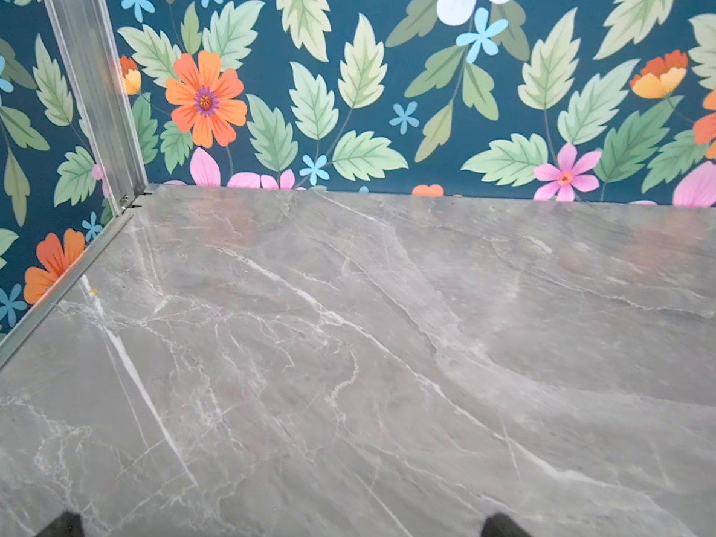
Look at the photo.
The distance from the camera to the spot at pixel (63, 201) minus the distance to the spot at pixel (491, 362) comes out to 10.8cm.
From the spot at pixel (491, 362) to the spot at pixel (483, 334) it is 2.3cm.
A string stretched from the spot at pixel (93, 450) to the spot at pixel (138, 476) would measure 3.1cm.
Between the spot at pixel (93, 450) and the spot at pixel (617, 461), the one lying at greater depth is the spot at pixel (617, 461).
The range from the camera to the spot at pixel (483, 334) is 27.8cm.
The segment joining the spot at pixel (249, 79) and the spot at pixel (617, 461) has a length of 40.4cm.
